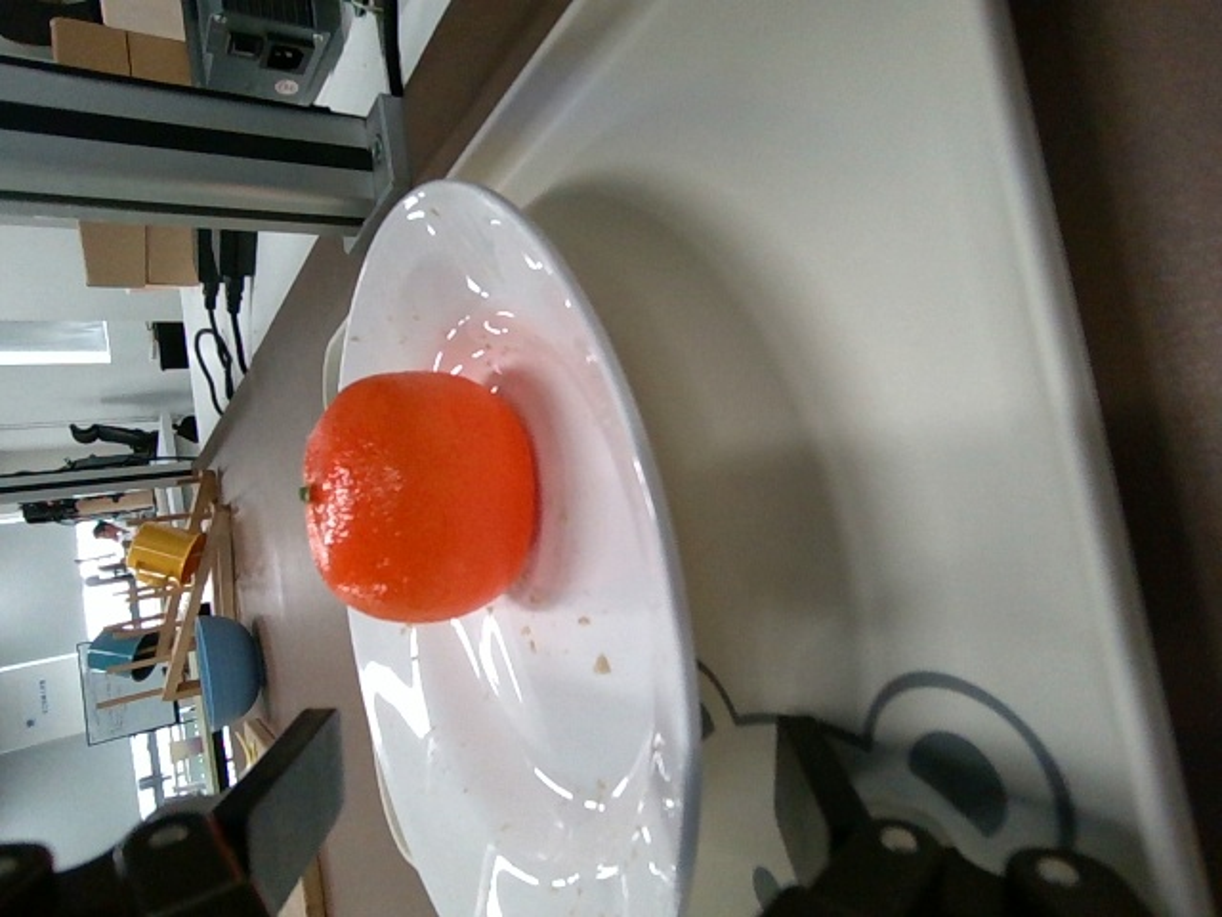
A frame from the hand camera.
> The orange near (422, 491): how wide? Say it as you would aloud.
Sixty-two millimetres.
